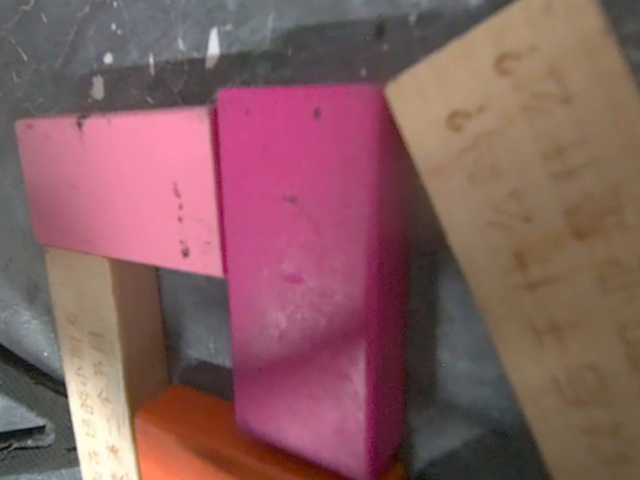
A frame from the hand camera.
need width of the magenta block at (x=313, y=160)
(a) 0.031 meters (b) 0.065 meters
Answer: a
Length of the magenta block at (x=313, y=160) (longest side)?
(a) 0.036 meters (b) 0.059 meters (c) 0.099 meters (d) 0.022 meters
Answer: b
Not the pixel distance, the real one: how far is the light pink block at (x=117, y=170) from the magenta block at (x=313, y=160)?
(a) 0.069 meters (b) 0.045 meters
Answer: b
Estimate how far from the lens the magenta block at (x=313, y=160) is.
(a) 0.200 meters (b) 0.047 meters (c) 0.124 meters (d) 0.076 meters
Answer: d
